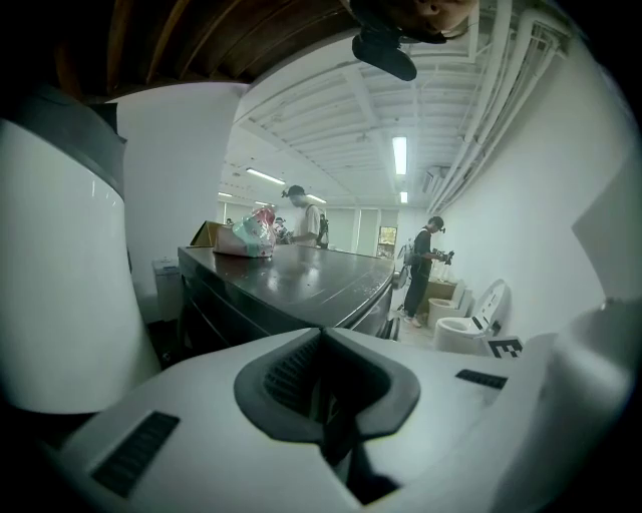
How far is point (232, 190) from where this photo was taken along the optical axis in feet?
12.976

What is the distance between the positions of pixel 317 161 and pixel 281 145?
3.089 feet

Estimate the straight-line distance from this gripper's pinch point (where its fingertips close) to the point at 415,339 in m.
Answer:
2.699

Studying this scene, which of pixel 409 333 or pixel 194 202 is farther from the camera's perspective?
pixel 409 333

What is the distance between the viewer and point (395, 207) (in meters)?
4.595

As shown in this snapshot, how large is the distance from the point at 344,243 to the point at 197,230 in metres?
4.358

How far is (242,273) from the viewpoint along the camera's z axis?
22.4 cm

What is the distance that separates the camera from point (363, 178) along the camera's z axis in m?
3.538

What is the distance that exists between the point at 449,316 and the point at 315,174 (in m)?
4.141

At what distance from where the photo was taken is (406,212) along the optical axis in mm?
4463

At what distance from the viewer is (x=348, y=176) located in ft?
11.841

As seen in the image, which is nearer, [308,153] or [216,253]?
[216,253]

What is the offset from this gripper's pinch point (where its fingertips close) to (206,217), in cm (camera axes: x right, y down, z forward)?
(-108.7, -40.2, 112.1)

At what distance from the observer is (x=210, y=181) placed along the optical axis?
1171 millimetres

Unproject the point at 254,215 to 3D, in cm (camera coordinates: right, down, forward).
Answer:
(-17.8, -10.6, 39.0)

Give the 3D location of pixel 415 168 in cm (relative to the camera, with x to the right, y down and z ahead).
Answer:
(191.4, -171.0, 249.3)

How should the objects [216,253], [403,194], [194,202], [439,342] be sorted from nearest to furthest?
[216,253], [194,202], [439,342], [403,194]

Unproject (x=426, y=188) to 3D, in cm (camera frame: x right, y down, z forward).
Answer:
(262.7, -161.3, 310.2)

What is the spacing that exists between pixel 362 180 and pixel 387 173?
2.576 ft

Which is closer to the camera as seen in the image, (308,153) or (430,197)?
(308,153)

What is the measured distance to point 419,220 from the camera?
14.006 ft

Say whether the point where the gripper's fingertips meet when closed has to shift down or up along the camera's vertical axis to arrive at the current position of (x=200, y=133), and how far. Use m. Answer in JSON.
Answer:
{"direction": "up", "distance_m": 1.125}

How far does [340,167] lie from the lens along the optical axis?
3.228 meters

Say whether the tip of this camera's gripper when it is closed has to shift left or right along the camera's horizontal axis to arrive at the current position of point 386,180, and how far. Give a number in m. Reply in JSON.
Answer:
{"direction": "right", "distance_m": 1.627}

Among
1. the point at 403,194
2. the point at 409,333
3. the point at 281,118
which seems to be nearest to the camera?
the point at 281,118

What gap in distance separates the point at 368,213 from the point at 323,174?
7.005 feet

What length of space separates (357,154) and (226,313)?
323.8 cm
